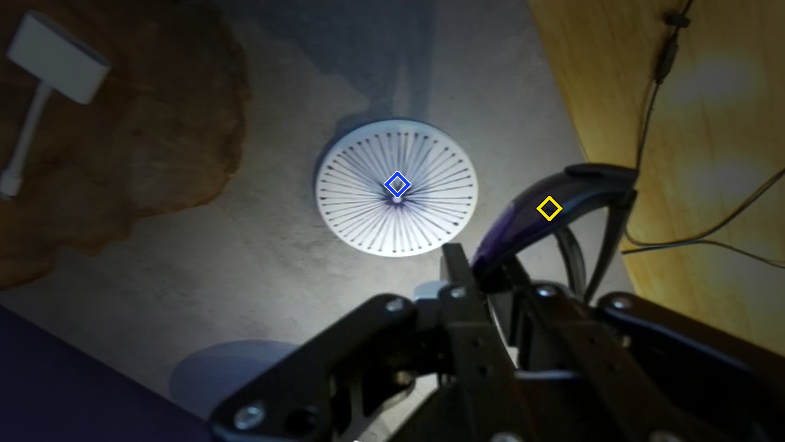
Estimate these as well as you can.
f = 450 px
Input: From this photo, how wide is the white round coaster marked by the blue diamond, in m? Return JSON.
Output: {"answer_m": 0.103}
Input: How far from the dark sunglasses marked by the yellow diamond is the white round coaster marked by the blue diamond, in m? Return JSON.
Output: {"answer_m": 0.158}
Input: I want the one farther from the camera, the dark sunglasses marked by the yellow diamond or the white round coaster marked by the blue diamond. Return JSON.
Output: {"answer": "white round coaster"}
